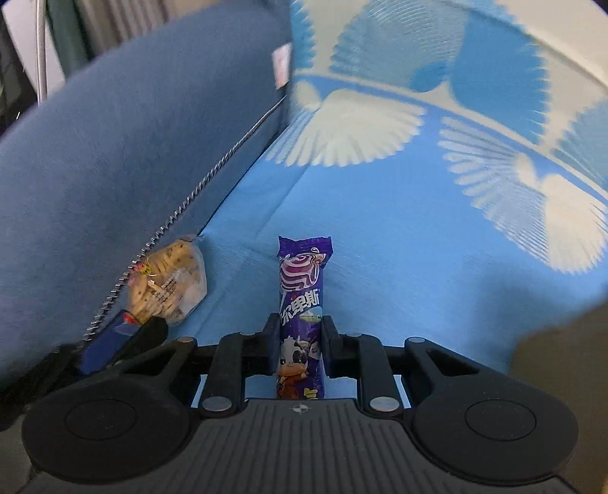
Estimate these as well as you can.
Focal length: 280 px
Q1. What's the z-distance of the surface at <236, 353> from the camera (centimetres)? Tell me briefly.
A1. In this image, the depth of the surface at <236, 353> is roughly 8.2 cm.

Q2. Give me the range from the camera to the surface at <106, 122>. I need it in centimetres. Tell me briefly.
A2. Seen from the camera, the surface at <106, 122> lies at a depth of 15.0 cm.

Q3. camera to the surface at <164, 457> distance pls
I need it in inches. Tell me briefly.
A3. The surface at <164, 457> is at a depth of 1.5 in.

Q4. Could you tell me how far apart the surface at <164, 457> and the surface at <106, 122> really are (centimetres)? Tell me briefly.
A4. The distance from the surface at <164, 457> to the surface at <106, 122> is 20.7 cm.

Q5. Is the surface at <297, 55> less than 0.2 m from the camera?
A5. No

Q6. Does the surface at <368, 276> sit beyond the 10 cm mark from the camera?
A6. Yes

